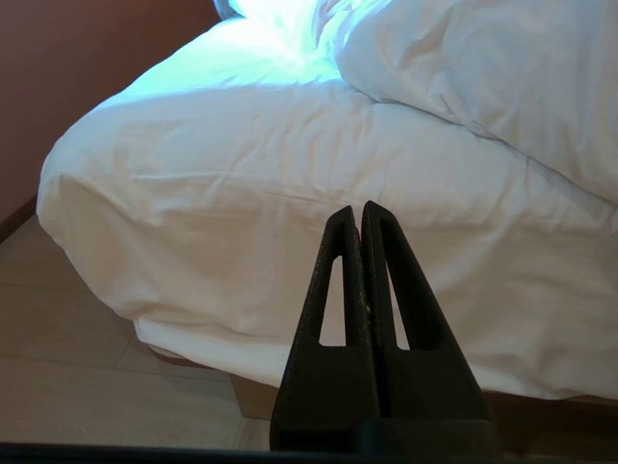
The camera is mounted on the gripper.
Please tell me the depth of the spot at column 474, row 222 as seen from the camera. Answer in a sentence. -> The depth of the spot at column 474, row 222 is 15.0 in.
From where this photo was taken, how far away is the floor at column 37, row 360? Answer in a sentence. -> In this image, the depth of the floor at column 37, row 360 is roughly 36.6 in.
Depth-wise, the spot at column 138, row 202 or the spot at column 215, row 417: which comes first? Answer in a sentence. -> Of the spot at column 215, row 417 and the spot at column 138, row 202, the one nearer the lens is the spot at column 138, row 202.
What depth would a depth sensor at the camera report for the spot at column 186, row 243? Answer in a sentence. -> Measured from the camera, the spot at column 186, row 243 is 18.5 in away.
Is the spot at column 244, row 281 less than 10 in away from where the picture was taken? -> No.
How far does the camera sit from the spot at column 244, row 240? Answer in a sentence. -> The range from the camera to the spot at column 244, row 240 is 17.8 in.
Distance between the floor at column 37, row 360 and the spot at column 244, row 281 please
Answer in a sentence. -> Between the floor at column 37, row 360 and the spot at column 244, row 281, the distance is 28.3 in.
